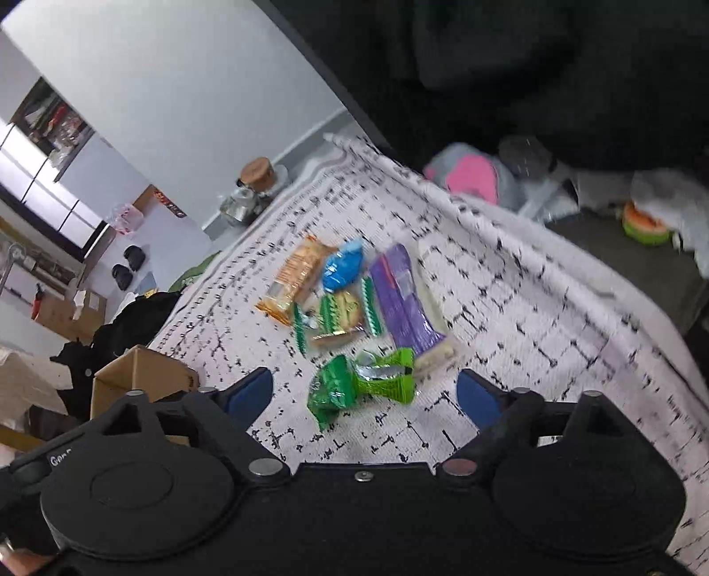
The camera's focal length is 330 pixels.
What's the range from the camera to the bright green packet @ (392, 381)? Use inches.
9.7 inches
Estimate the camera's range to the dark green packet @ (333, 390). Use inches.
10.2 inches
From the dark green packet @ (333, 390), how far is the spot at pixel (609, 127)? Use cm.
29.9 centimetres
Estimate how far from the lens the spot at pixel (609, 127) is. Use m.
0.171 metres
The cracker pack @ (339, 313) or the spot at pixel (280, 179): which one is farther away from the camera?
the spot at pixel (280, 179)
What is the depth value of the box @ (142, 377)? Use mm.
294 millimetres
